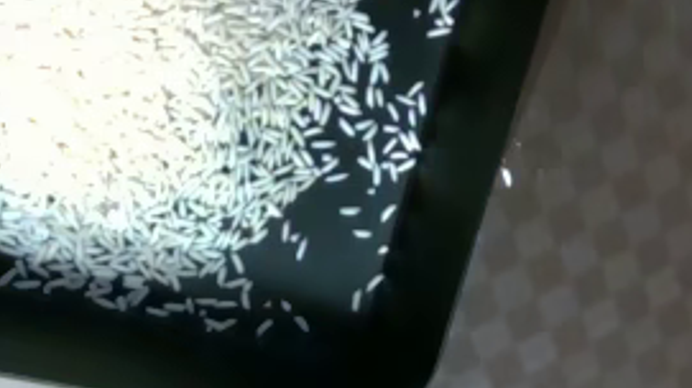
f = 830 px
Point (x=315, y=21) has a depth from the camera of 24.1 cm.
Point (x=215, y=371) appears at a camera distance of 24.1 cm.
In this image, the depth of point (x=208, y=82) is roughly 23.7 cm.
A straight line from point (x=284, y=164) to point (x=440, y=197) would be 4.7 cm long.
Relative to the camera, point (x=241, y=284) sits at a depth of 24.7 cm.
